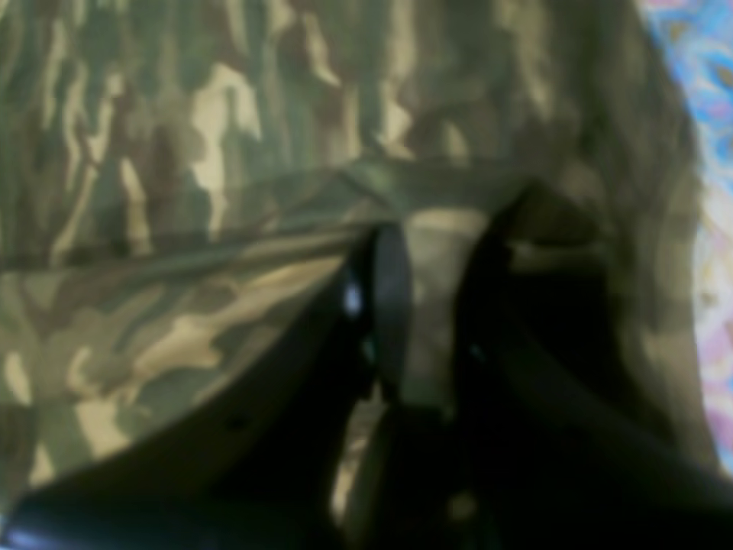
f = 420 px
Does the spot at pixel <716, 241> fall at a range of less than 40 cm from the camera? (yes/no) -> yes
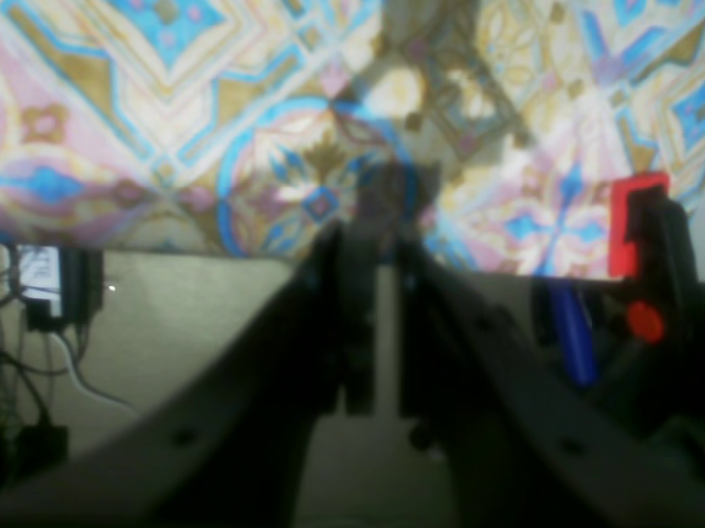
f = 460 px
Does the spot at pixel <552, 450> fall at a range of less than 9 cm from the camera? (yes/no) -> yes
